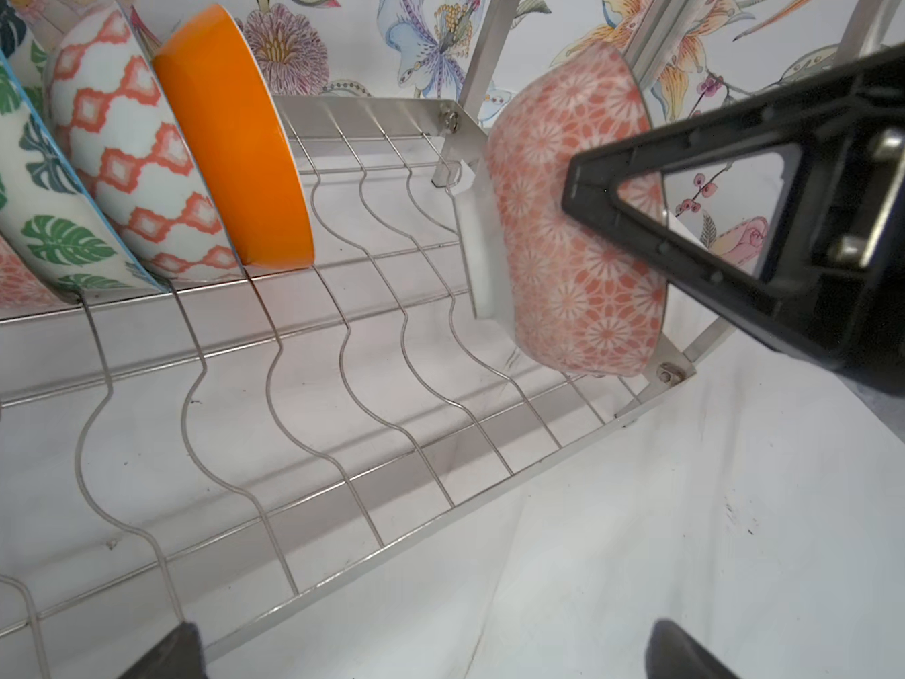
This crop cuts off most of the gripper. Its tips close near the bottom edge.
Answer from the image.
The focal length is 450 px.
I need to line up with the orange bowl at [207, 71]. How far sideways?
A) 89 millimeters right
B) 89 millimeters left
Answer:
B
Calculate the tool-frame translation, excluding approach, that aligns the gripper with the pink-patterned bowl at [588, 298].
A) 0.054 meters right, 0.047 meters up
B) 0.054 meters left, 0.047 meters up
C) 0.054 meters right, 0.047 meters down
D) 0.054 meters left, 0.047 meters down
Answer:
A
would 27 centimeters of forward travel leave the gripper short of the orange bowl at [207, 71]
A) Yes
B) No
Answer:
B
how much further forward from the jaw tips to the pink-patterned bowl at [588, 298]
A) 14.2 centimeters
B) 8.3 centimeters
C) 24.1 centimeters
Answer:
B
